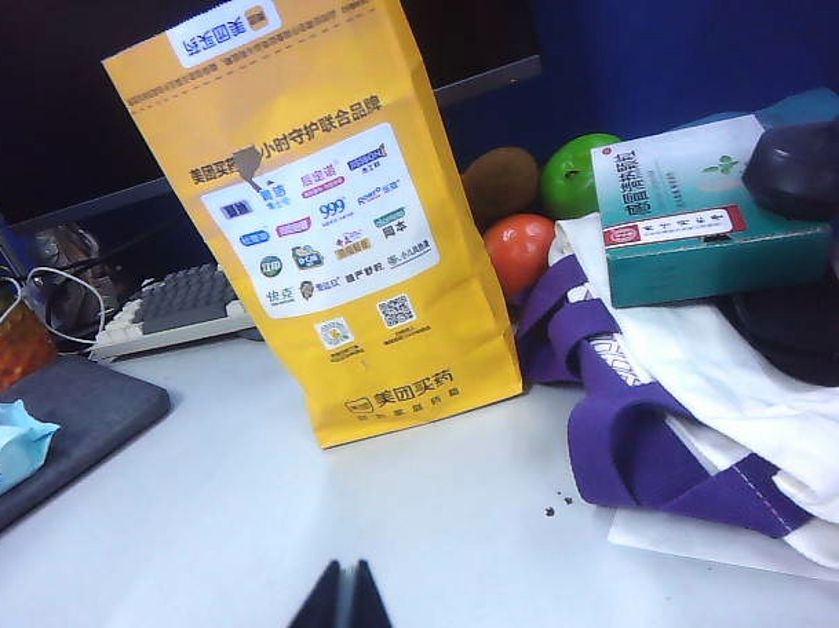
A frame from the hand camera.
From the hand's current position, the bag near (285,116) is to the left.
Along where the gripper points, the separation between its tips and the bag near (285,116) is 27.1 cm.
